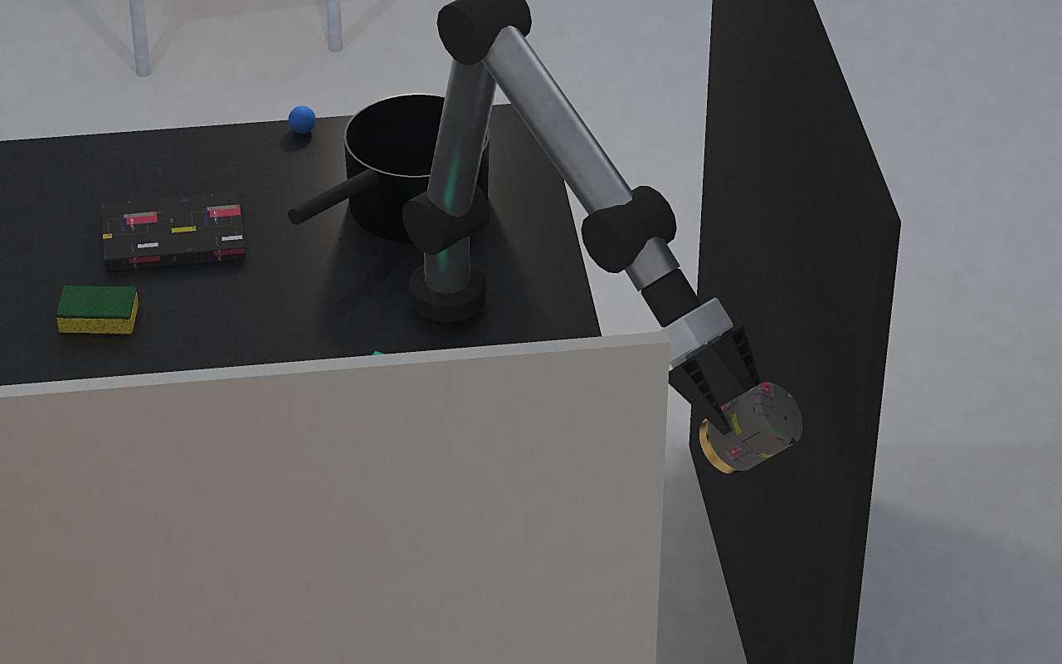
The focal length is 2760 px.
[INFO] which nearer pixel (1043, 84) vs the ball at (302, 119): the ball at (302, 119)
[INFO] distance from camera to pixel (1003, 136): 5.24 meters
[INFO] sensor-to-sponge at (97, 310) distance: 3.63 meters
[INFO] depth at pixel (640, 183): 5.11 meters
